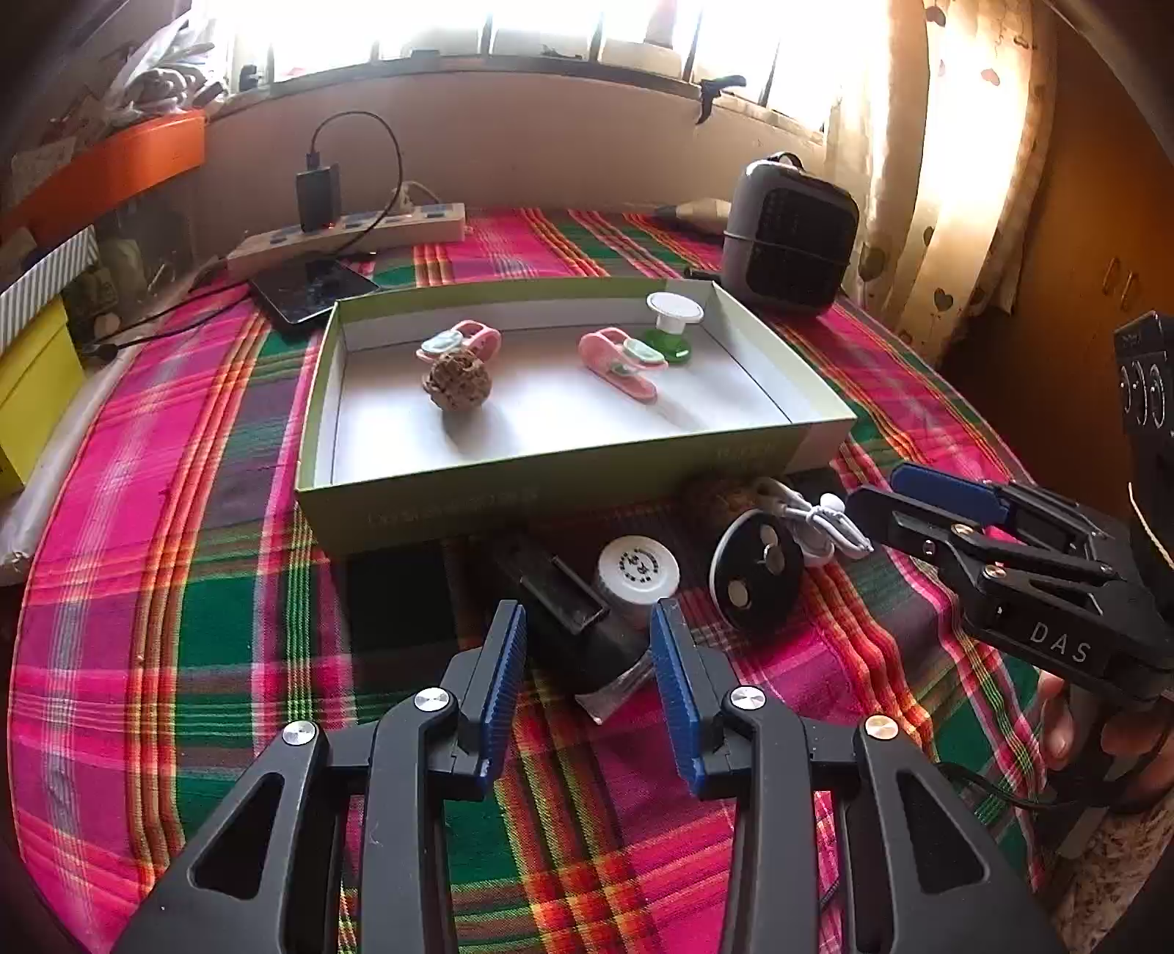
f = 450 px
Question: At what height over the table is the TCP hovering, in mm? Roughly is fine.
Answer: 17mm

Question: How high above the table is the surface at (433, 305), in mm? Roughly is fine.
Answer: 25mm

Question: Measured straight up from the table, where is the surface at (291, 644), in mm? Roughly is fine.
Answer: 0mm

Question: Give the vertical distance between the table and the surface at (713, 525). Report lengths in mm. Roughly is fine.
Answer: 16mm

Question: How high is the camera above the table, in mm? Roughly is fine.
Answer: 138mm

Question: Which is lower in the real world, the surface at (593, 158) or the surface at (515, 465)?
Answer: The surface at (515, 465)

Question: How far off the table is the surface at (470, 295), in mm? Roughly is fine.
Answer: 28mm

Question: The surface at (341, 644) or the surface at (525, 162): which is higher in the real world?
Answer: The surface at (525, 162)

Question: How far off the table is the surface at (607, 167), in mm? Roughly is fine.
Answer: 62mm

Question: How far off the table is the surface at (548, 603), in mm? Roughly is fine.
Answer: 18mm

